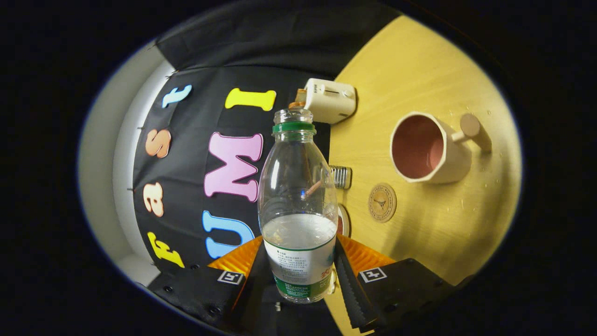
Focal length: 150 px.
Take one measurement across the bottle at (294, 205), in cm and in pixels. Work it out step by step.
True size ≈ 5.9 cm
Edges: (258, 210), (336, 201)
Size in pixels = √((336 - 258)² + (210 - 201)²) = 79 px
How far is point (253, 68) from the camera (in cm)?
74.2
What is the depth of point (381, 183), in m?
0.32
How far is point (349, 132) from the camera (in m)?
0.52
